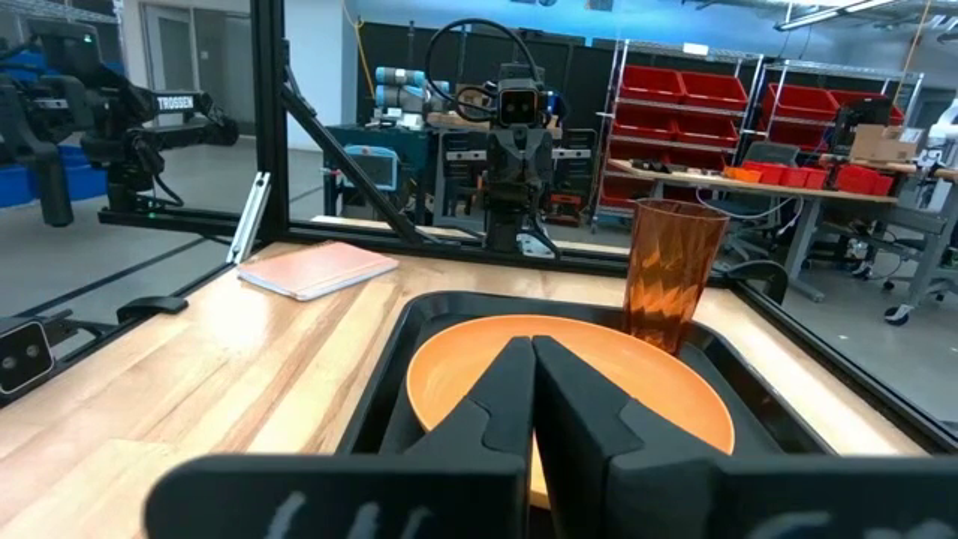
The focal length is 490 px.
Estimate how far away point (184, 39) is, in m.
4.583
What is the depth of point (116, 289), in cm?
246.5
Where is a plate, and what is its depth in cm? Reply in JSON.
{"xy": [653, 376], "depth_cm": 43.1}
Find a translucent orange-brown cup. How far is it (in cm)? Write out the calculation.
Pixel: (680, 226)
Edges: (630, 260), (704, 285)
Apparent size = √((704 − 630)² + (285 − 260)²) = 78 px
True size ≈ 7.4 cm
Depth = focal length × true size / apparent size = 490 × 7.4 / 78 = 46.5 cm
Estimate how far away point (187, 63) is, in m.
4.639
